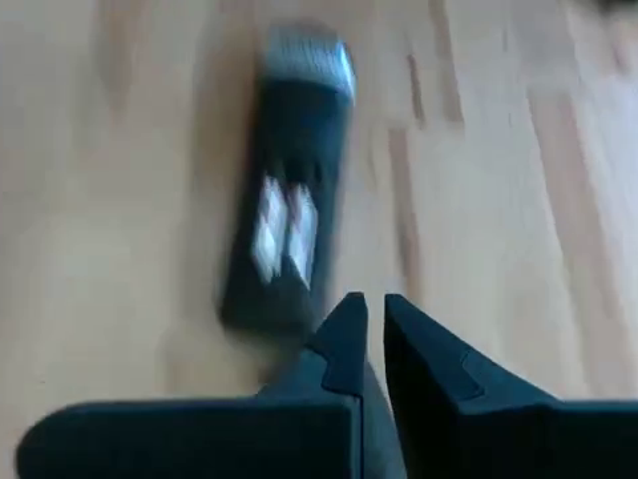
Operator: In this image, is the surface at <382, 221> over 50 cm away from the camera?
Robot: no
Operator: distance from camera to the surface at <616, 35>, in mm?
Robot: approx. 298 mm
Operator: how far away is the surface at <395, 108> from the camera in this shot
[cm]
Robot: approx. 23.2 cm
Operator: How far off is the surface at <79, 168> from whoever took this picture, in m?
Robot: approx. 0.185 m
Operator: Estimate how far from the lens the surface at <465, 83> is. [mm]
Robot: approx. 250 mm
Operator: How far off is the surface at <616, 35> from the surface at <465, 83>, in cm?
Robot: approx. 14.8 cm
